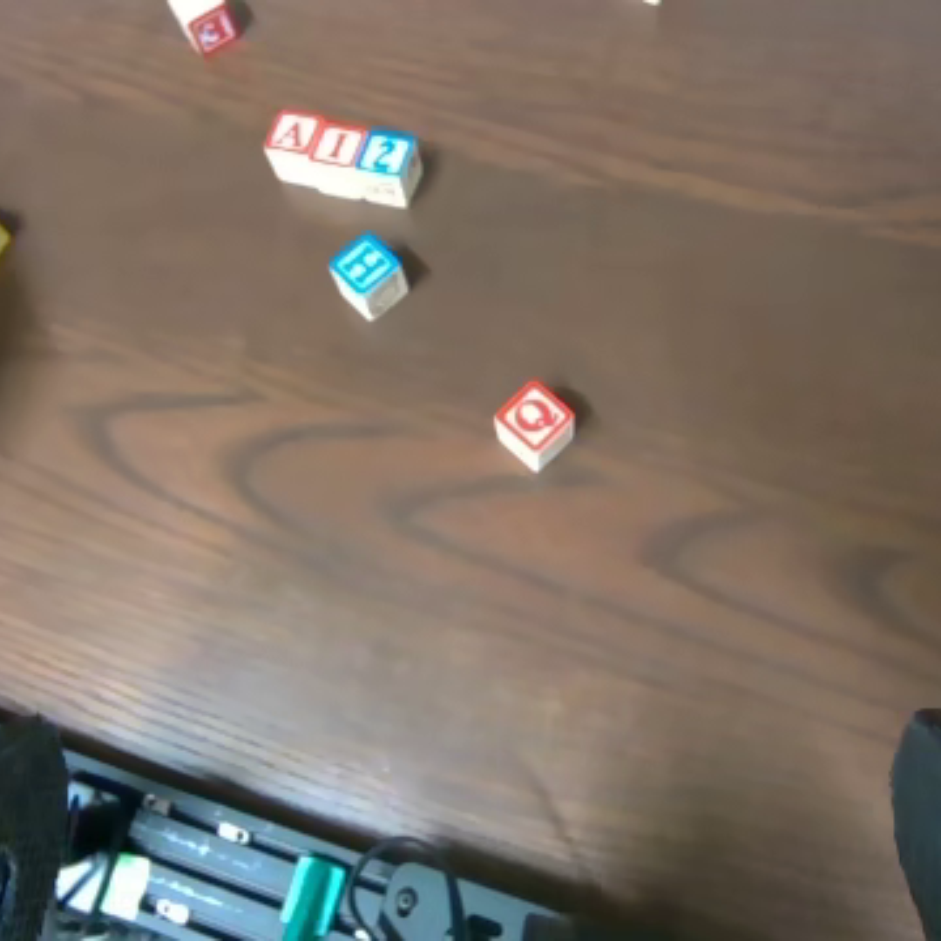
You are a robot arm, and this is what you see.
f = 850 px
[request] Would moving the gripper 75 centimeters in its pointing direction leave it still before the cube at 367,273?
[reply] No.
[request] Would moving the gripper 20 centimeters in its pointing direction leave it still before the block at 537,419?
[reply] Yes.
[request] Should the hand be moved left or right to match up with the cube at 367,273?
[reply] Left.
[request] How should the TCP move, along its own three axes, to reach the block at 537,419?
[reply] Right 1.3 inches, then down 3.4 inches, then forward 13.1 inches.
